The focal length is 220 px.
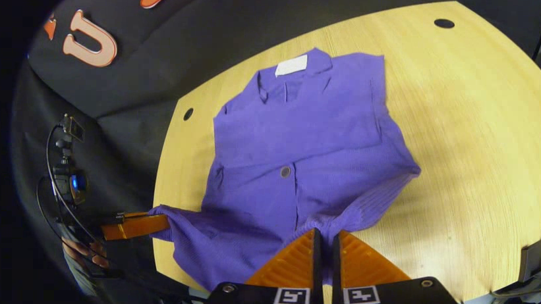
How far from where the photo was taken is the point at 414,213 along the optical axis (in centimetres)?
22.2

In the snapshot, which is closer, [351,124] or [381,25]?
[351,124]

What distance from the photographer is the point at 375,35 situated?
0.40 meters

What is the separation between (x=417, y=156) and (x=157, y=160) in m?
1.04

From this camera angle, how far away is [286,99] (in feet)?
1.47

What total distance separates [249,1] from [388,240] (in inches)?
24.14

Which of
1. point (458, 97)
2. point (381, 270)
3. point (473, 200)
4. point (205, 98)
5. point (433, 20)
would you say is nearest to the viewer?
point (381, 270)

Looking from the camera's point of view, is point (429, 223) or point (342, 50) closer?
point (429, 223)

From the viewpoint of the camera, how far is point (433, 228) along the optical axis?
19.8 cm

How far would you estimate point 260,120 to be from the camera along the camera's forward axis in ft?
1.46

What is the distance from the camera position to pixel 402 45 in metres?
0.34

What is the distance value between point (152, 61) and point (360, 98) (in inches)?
25.47

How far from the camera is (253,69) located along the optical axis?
0.59 m

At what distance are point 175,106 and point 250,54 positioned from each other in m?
0.40

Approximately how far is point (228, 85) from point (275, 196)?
0.45 m

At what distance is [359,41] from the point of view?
412 millimetres

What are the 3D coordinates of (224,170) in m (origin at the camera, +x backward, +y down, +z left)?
(-0.441, 0.044, 0.098)

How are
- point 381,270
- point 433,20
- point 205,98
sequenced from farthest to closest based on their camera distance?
point 205,98 → point 433,20 → point 381,270

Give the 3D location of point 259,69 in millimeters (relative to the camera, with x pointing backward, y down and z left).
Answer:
(-572, -267, 40)

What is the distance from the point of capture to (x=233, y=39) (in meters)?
0.53

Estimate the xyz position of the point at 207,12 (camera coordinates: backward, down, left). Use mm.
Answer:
(-412, -391, 188)

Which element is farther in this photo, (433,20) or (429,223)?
(433,20)

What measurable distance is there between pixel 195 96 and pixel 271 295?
0.78 m
